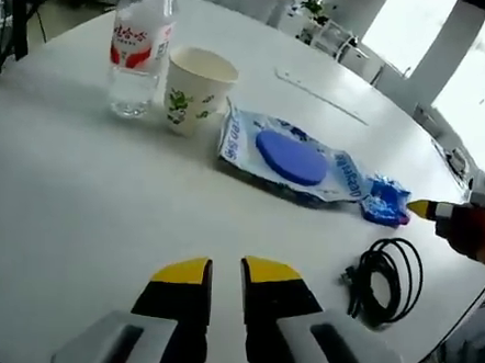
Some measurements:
The paper cup at (x=202, y=77) is approximately 6 cm in width.
The distance from the camera to the paper cup at (x=202, y=77) is 20 cm.
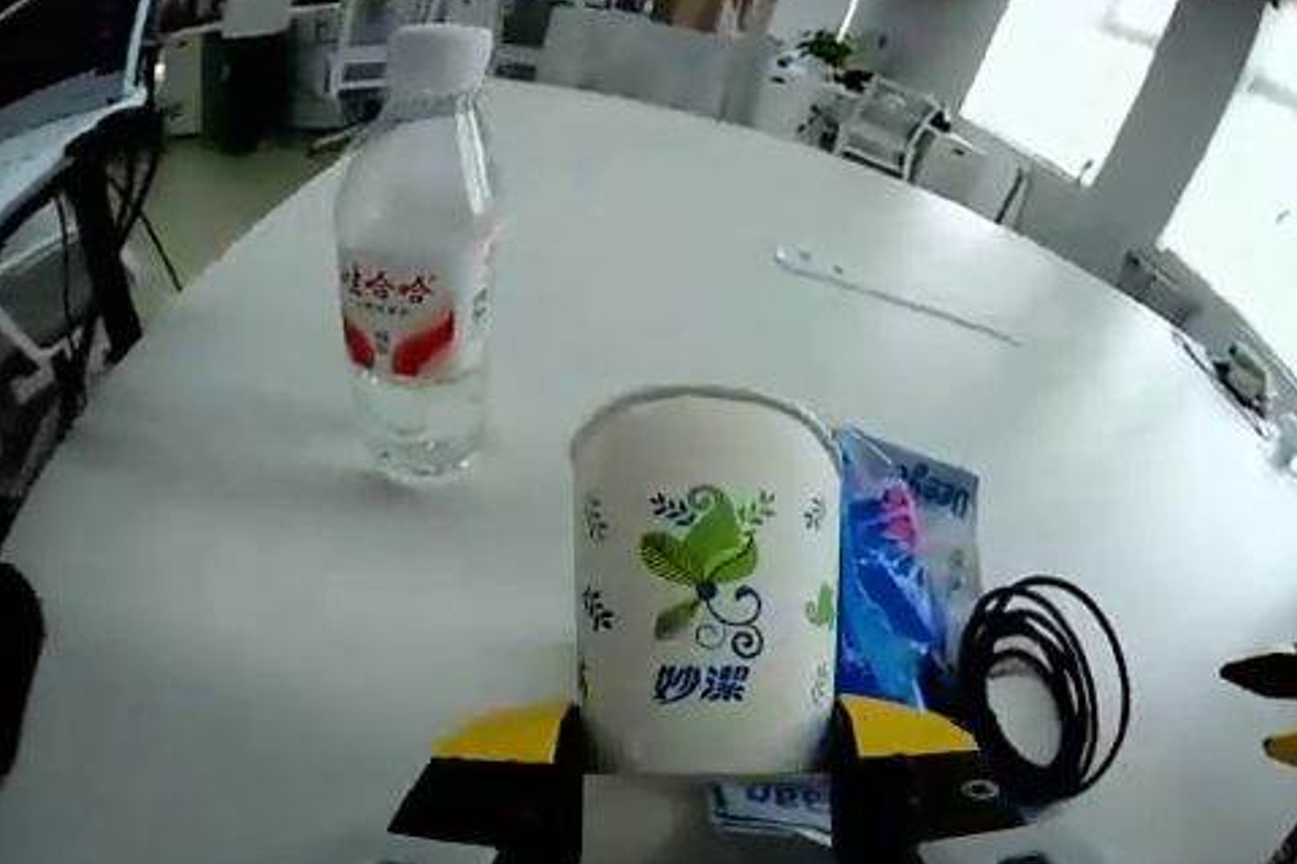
The distance from the camera to the paper cup at (x=705, y=486) is 10 cm.
